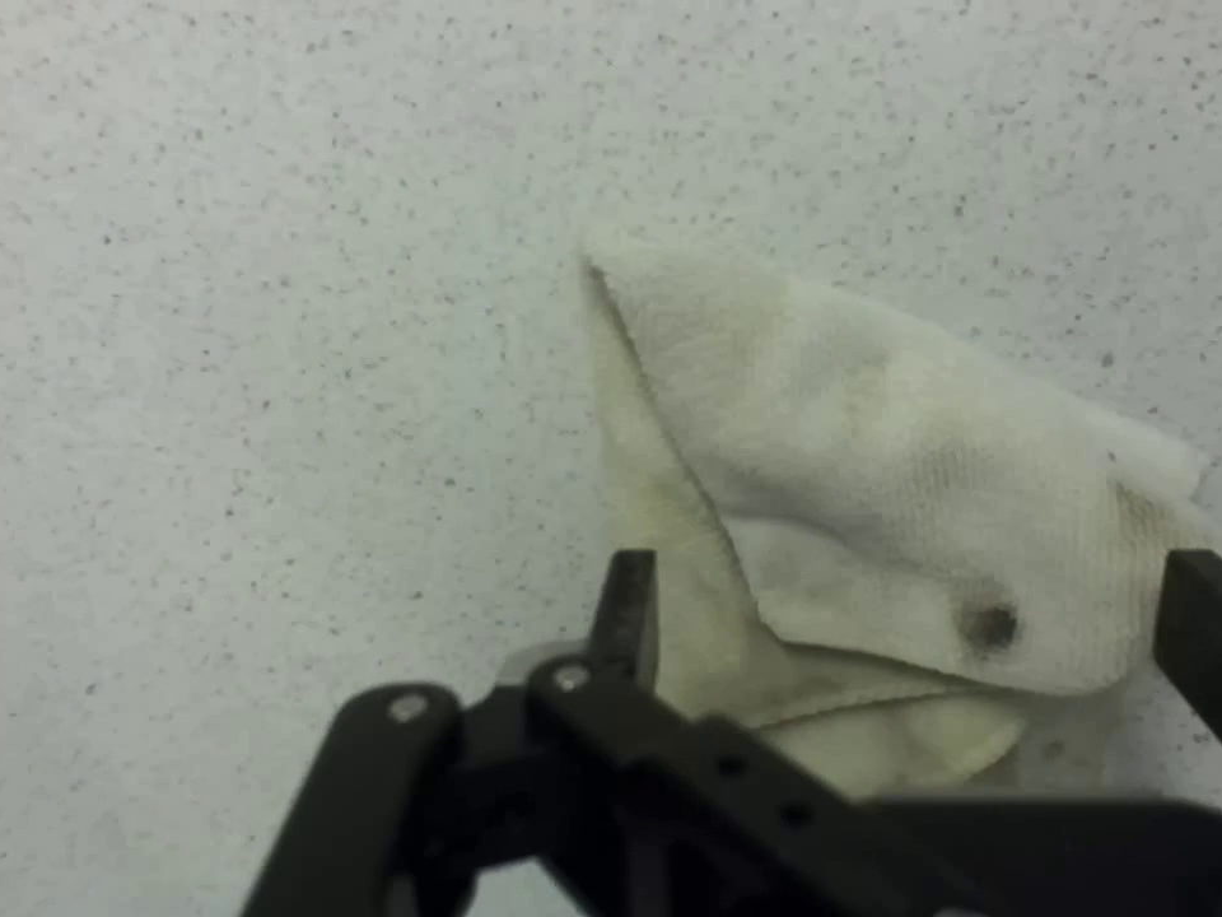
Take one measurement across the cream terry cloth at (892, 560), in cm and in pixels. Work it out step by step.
Physical size ≈ 13.0 cm
Edges: (601, 423), (1127, 671)
Size in pixels = √((1127 - 601)² + (671 - 423)²) = 582 px
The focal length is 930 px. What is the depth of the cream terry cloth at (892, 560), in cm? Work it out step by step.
Depth = focal length × physical size / size in pixels = 930 × 13.0 / 582 = 20.8 cm
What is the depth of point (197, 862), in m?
0.287
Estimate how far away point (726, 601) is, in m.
0.224
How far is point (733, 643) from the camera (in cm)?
22.6
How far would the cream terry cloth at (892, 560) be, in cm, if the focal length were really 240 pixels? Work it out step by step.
Depth = focal length × physical size / size in pixels = 240 × 13.0 / 582 = 5.4 cm
